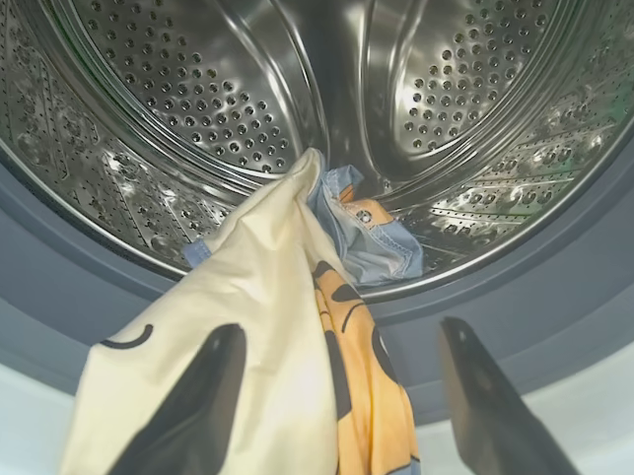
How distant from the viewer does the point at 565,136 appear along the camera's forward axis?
42.2 centimetres

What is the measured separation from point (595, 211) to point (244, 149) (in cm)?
39.7

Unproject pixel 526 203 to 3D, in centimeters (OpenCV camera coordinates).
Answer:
(18.8, -3.1, 42.0)

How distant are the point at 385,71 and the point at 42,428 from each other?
40.3cm

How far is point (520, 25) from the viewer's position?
0.45 metres

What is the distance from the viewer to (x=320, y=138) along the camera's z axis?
515mm

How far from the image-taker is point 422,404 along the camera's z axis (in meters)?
0.21

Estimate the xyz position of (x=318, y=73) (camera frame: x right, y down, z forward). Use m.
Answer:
(0.002, -0.162, 0.477)

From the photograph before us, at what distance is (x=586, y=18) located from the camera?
423mm

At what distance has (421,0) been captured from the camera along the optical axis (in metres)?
0.43

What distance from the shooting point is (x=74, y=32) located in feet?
1.55

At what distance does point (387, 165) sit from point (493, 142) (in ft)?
0.38

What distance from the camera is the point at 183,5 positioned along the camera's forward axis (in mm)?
459

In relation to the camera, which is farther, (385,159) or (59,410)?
(385,159)

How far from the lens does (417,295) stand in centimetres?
25.5

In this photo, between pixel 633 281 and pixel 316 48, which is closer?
pixel 633 281

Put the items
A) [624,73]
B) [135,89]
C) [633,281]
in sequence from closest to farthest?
1. [633,281]
2. [624,73]
3. [135,89]

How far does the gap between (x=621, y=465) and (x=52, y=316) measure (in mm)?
256

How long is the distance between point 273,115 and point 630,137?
1.212ft

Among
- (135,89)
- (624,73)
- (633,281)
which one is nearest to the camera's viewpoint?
(633,281)

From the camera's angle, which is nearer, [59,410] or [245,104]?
[59,410]

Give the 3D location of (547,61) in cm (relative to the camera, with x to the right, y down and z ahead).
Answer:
(22.9, -17.6, 46.3)

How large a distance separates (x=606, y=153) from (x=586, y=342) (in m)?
0.10
